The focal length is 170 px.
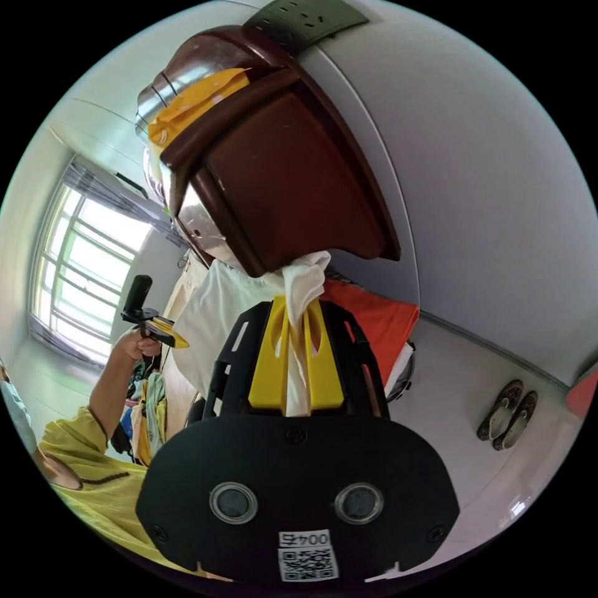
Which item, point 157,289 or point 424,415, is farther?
point 157,289

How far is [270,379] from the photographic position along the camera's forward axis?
2.65 inches

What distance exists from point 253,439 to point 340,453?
27 mm

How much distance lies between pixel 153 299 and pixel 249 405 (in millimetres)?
2631

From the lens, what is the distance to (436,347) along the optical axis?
553mm

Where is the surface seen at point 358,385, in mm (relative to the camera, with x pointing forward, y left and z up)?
(65, -24, -33)

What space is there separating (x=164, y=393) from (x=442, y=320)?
1.586 meters

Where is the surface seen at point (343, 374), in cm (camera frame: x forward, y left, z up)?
(6.9, -1.8, -3.0)

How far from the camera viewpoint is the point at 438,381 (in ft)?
1.634

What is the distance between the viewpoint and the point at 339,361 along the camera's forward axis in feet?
0.244

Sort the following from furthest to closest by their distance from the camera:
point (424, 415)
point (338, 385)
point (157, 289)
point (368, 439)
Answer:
point (157, 289), point (424, 415), point (338, 385), point (368, 439)

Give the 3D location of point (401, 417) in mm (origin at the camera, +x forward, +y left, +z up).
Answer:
(528, -394, -444)

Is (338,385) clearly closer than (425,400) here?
Yes

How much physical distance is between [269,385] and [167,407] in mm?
1259

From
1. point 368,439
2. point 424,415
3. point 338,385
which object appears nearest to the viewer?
point 368,439

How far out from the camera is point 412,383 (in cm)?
56.0

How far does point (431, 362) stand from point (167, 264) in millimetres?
2792

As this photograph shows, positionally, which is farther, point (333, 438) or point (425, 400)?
point (425, 400)

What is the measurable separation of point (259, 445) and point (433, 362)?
751 millimetres

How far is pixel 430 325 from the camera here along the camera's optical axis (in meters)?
0.598

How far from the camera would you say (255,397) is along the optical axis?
0.060 meters

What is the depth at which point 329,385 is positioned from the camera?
6.5 cm

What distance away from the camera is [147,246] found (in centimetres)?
166.1
